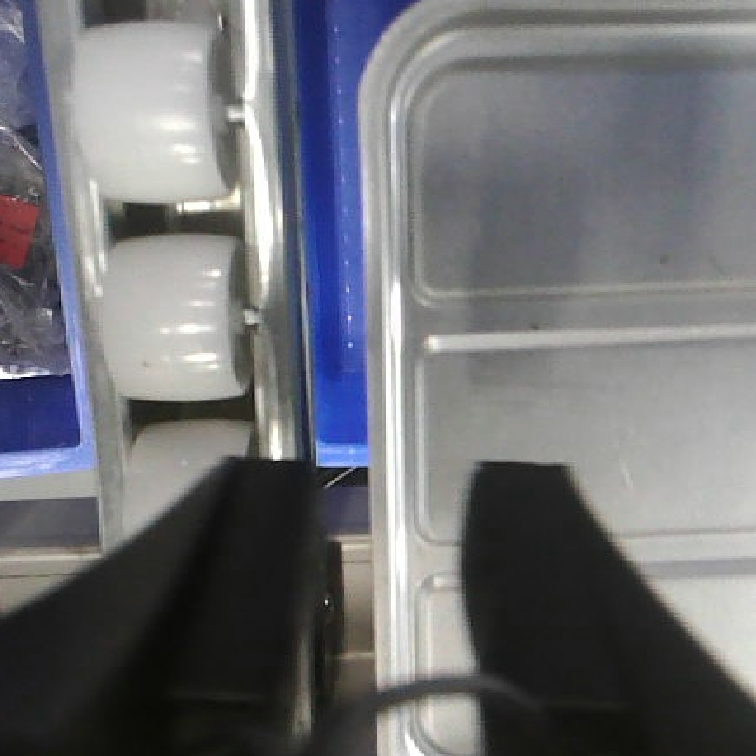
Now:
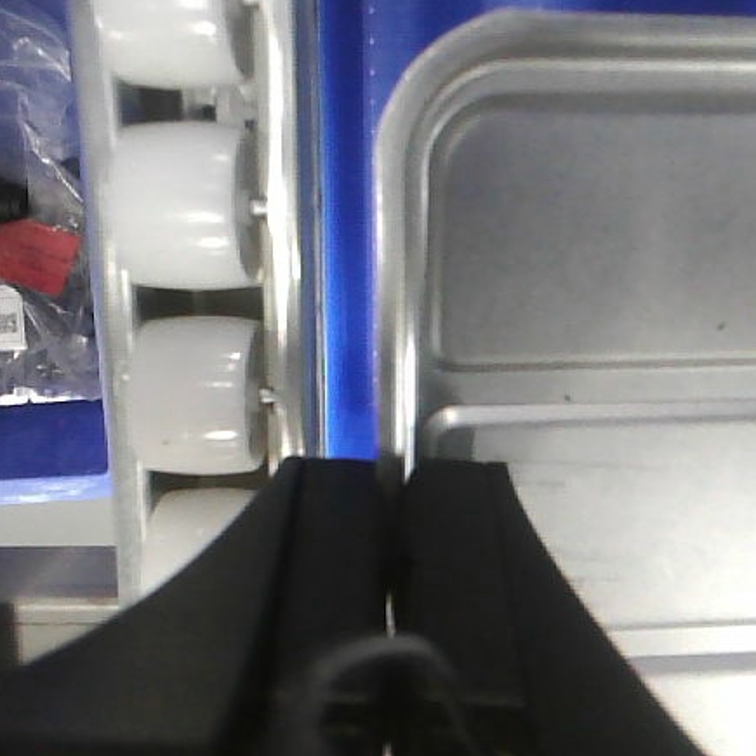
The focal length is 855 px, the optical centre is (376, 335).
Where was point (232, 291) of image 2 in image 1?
[209, 208]
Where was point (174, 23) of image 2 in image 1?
out of view
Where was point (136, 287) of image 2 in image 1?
[107, 201]
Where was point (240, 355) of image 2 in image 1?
[221, 273]
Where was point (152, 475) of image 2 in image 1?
[131, 404]
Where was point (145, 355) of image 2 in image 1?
[119, 274]
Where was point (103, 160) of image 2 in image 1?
[66, 63]
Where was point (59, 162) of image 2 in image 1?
[16, 130]
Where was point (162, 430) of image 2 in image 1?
[141, 352]
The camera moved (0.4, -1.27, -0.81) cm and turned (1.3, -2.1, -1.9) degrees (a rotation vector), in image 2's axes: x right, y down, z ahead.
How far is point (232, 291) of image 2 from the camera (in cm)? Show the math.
In image 1: (209, 208)
Lens distortion: small
With the camera's turn undone = (209, 208) rotated by (-1.3, 2.1, 1.9) degrees = (246, 224)
Shift in y = 224 - 291 = -67 px
Pixels from centre = 224 - 335 = -111 px
Depth = (focal length * move down - pixels from centre * move ahead) / shift = (855 * (-1.27) - (-111) * (-0.81)) / (-67) = (-1085.85 - 89.91) / (-67) = -1175.76 / (-67) = 17.5 cm
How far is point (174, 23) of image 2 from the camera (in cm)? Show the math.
In image 1: out of view, so can't triangulate
Estimated depth: about 15.4 cm
